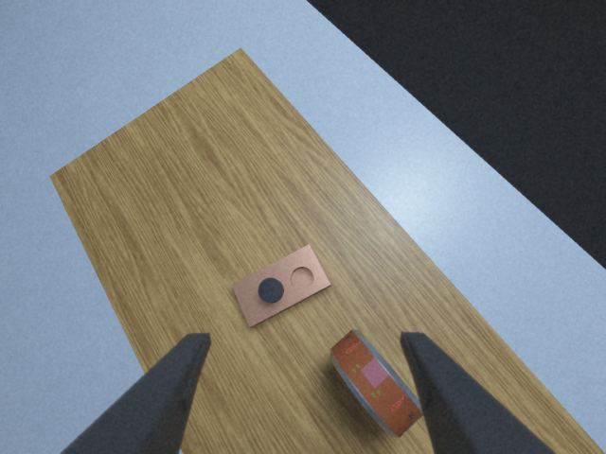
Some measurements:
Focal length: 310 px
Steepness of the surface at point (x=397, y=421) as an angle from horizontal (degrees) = 36
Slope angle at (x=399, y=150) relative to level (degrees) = 0
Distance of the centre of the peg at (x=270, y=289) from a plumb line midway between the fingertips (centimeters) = 7
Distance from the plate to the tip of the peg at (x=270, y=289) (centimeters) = 1
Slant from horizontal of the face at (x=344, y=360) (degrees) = 46
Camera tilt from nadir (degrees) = 18
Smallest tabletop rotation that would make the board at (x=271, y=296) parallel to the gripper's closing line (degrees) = 26
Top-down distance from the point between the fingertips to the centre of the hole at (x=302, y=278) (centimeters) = 5
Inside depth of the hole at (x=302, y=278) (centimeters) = 1
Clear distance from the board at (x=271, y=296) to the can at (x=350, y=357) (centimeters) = 5
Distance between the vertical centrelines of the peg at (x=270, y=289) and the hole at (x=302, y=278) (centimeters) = 3
